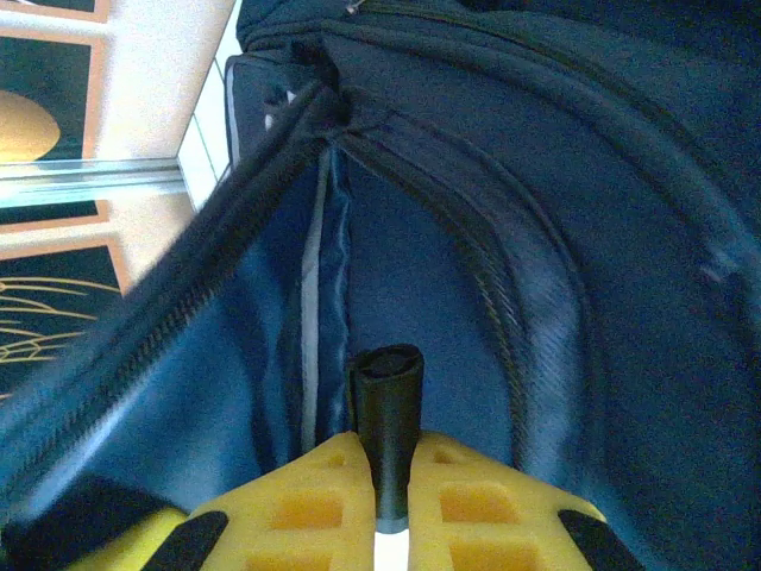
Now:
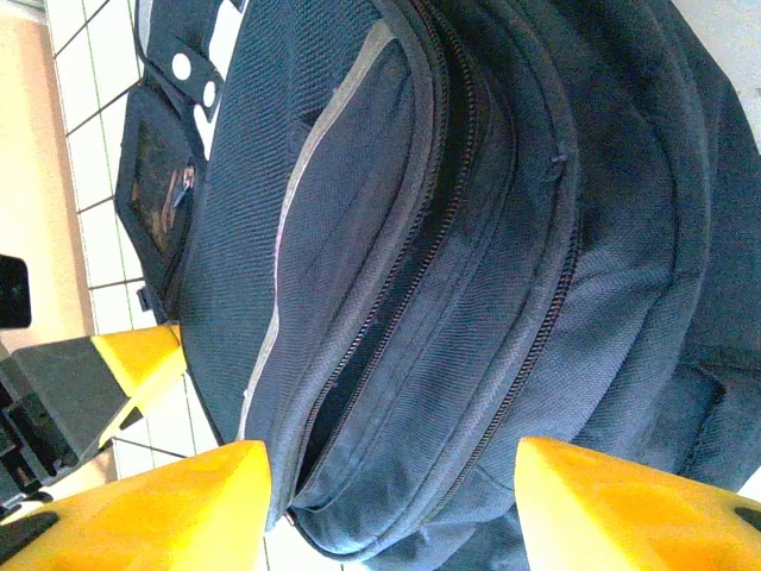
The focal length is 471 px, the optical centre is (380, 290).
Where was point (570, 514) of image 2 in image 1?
on the gripper
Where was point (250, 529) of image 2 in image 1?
on the gripper
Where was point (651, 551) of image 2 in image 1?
on the gripper
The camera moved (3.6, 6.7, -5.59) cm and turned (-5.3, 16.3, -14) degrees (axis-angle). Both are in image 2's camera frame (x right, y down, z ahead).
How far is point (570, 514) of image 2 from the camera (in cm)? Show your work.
Same point in image 1: it moves with the camera, so can't triangulate
Estimated depth: about 6.7 cm
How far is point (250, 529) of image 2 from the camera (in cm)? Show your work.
Same point in image 1: it moves with the camera, so can't triangulate
Estimated depth: about 8.2 cm
